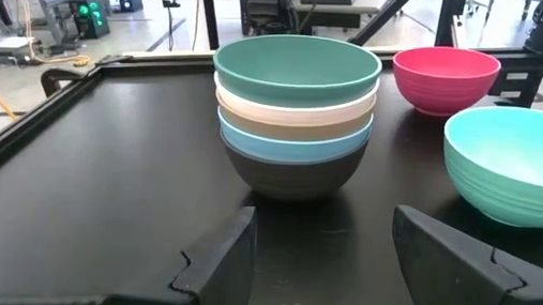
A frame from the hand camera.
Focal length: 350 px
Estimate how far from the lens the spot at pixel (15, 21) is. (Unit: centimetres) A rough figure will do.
380 centimetres
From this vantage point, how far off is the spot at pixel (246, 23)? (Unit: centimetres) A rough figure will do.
73 centimetres
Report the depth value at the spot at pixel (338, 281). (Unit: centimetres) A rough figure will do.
27 centimetres
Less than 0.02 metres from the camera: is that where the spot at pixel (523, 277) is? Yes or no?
no
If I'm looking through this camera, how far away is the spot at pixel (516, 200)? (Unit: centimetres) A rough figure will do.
26 centimetres
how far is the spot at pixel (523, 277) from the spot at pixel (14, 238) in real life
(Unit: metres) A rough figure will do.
0.40 metres
